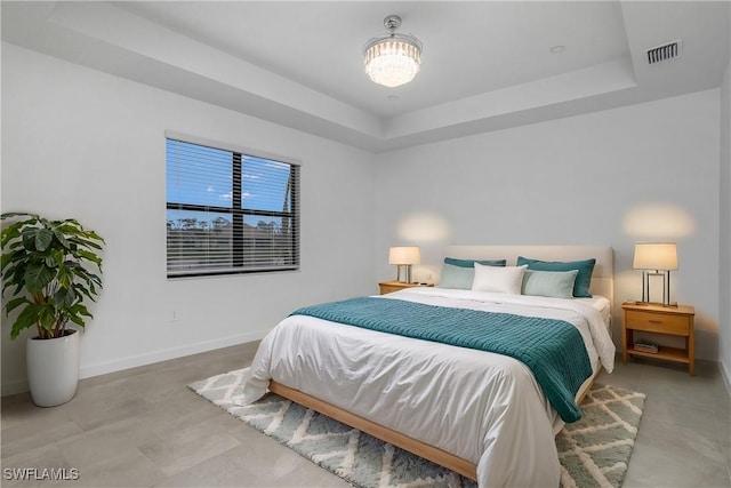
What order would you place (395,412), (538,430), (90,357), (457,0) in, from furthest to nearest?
(90,357) → (457,0) → (395,412) → (538,430)

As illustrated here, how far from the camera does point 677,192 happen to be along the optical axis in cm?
359

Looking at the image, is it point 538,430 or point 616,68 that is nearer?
point 538,430

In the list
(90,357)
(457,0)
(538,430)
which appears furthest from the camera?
(90,357)

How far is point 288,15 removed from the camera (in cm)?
279

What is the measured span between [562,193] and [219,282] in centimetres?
384

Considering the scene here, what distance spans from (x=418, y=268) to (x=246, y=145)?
2.78 metres

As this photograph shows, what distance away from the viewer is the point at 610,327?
3807 millimetres

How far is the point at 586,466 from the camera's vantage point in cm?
190

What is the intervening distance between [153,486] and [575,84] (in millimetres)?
4463

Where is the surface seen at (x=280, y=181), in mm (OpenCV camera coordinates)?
(-1037, -766, 4629)

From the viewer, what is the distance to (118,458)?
78.2 inches

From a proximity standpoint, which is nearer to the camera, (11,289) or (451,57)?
(11,289)

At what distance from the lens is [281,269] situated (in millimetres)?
4602

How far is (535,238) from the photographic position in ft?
14.4

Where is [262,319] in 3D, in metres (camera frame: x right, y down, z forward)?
(-1.19, 0.87, 4.38)

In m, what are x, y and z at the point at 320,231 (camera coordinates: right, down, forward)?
(-0.60, -0.17, 5.02)

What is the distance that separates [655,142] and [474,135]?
1867mm

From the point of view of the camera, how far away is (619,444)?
2098 millimetres

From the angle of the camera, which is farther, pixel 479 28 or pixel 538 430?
pixel 479 28

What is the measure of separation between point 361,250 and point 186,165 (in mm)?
2680

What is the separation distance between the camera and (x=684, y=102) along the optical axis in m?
3.56

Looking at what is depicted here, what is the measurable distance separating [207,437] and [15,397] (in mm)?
1654
